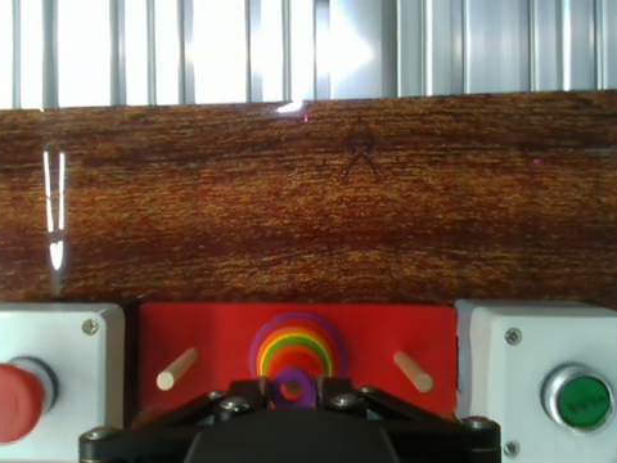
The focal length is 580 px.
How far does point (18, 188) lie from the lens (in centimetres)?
33.8

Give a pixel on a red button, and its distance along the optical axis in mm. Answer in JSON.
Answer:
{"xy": [4, 392], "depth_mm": 242}

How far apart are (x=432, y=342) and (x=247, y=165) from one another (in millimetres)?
147

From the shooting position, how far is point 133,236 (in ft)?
1.111

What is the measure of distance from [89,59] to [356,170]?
17.0cm

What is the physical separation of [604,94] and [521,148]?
58 millimetres

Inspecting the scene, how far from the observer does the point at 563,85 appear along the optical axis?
13.46 inches

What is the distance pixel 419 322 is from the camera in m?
0.328

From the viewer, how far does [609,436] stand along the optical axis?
267mm

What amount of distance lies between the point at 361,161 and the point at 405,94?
0.155 feet

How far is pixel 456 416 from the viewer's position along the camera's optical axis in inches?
12.82

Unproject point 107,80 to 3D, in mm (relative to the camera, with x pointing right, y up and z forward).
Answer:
(-118, 89, 340)

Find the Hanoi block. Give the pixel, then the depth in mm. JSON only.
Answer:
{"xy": [295, 376], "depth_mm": 258}

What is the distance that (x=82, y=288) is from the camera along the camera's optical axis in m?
0.338

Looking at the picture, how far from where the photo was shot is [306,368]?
27.4 cm

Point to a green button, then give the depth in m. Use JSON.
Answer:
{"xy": [567, 389], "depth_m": 0.255}

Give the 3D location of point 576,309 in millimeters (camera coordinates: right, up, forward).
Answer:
(136, -39, 298)
